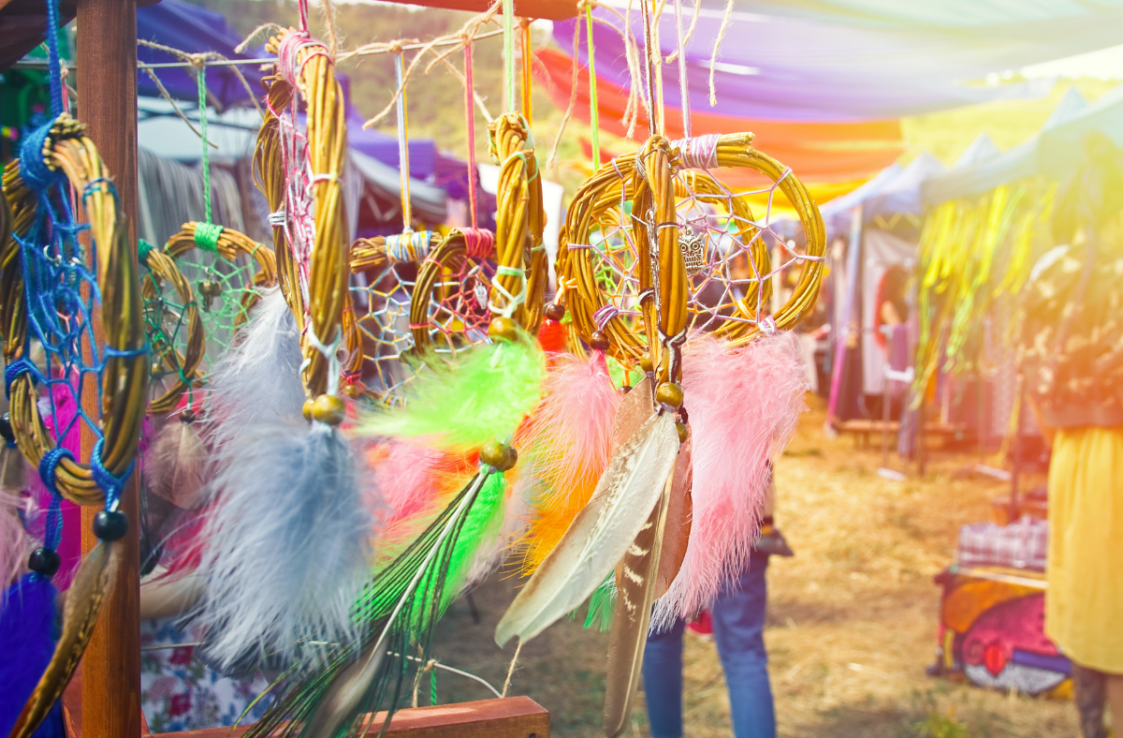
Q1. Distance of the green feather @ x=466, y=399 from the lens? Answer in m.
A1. 0.352

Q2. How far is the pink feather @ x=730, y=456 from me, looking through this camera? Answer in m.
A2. 0.370

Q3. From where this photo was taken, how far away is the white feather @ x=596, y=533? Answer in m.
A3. 0.322

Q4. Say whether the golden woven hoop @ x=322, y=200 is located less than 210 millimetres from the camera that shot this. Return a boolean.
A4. false

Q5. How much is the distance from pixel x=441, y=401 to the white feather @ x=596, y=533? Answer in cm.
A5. 8.1

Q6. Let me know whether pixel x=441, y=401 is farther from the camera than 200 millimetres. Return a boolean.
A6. true

